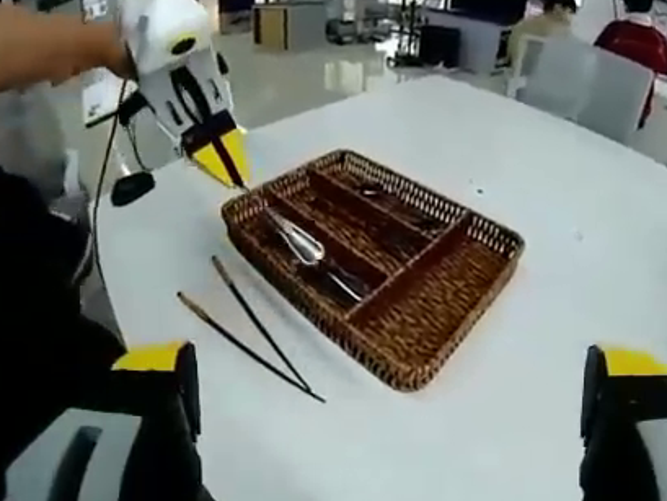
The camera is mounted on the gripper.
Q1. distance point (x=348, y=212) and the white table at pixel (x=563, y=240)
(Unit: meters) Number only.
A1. 0.373

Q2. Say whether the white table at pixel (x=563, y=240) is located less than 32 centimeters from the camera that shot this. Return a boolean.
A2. False

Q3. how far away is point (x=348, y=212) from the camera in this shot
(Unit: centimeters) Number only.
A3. 52.2

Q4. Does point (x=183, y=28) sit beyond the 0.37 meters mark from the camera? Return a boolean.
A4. False

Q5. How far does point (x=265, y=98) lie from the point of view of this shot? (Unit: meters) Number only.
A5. 3.100

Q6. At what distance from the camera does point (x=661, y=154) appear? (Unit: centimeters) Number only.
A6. 162.3

